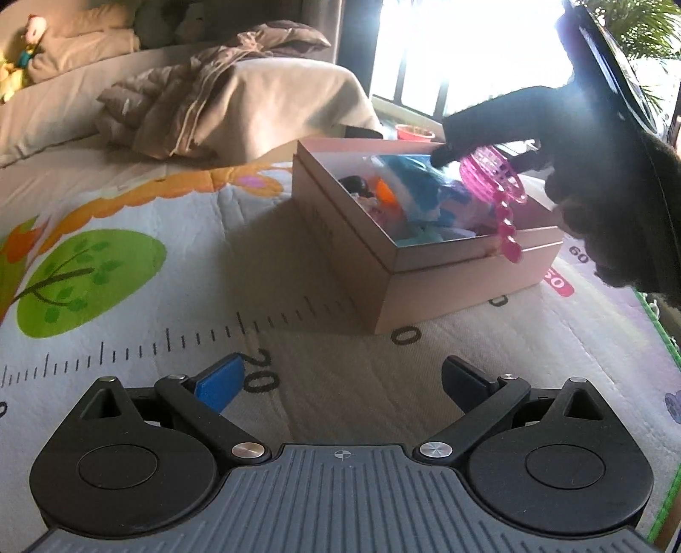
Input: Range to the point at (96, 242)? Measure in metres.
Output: 0.239m
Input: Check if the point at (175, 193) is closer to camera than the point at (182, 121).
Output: yes
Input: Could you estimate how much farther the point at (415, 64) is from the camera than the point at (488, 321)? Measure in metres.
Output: 2.415m
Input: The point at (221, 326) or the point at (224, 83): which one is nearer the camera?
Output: the point at (221, 326)
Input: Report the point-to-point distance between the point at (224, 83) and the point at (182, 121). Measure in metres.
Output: 0.104m
